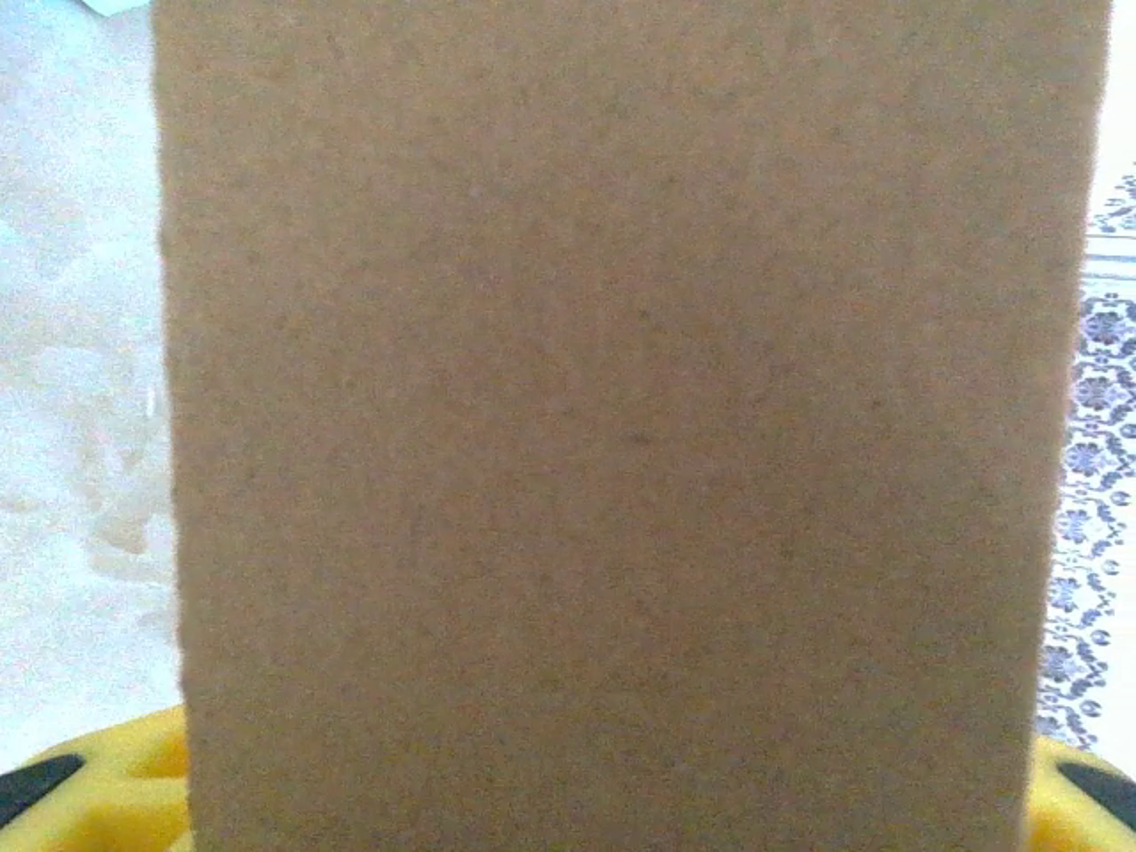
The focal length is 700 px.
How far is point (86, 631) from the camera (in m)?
0.15
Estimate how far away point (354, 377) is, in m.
0.05
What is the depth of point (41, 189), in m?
0.13
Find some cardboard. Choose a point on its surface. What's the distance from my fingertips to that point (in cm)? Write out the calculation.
Where the fingertips would meet: at (562, 686), depth ≈ 9.4 cm
Cardboard: at (622, 341), depth ≈ 4.6 cm
Forward = object depth − fingertip depth = 4.6 − 9.4 = -4.8 cm
Right of the fingertips ≈ 0.4 cm
Down from the fingertips ≈ -4.0 cm
Total distance = √(forward² + right² + down²) = √((-4.8)² + 0.4² + (-4.0)²) = 6.3 cm
